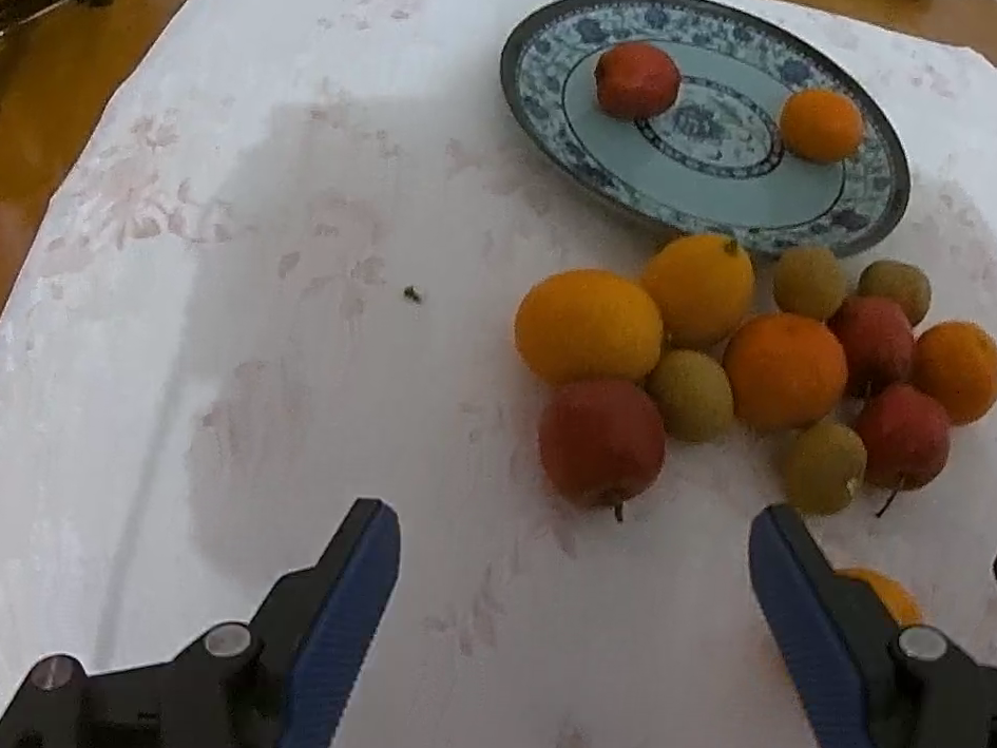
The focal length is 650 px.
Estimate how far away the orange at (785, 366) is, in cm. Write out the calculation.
Physical span ≈ 3.2 cm
Edges: (773, 315), (800, 427)
Apparent span = √((800 − 773)² + (427 − 315)²) = 115 px
Distance from the camera = focal length × physical span ÷ apparent span = 650 × 3.2 ÷ 115 = 18.1 cm
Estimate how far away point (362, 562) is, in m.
0.096
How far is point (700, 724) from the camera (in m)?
0.136
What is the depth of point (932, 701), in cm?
6.0
